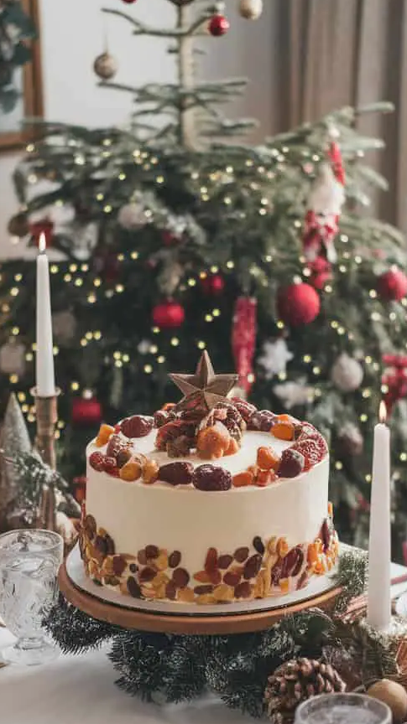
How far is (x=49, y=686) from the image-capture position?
166 centimetres

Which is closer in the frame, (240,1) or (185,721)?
(185,721)

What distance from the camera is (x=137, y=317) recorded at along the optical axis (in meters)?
3.05

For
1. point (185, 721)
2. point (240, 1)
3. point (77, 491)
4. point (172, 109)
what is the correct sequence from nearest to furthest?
point (185, 721) < point (77, 491) < point (240, 1) < point (172, 109)

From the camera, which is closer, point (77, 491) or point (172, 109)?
point (77, 491)

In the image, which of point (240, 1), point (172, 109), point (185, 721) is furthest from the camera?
point (172, 109)

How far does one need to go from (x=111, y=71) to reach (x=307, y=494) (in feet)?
5.57

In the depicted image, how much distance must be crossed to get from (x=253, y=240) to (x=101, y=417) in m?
0.51

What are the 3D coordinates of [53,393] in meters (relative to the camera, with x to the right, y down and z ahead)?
(-0.22, 0.05, 2.05)

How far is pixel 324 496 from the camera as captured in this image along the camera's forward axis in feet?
5.48

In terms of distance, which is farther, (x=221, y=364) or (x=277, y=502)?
(x=221, y=364)

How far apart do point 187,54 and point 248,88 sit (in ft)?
3.19

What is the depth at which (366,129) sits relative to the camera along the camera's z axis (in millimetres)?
3697

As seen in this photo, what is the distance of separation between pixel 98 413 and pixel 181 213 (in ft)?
1.57

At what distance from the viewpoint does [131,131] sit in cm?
318

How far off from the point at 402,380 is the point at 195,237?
0.57m

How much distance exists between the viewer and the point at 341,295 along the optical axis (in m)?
3.14

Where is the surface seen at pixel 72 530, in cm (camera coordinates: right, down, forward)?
(-20, 26, 207)

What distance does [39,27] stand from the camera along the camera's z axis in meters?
3.46

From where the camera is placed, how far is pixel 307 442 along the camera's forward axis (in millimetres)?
1708

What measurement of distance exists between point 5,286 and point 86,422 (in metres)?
0.41

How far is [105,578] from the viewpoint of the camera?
1.64 metres

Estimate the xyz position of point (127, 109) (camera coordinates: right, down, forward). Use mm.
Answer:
(-207, -683, 3730)
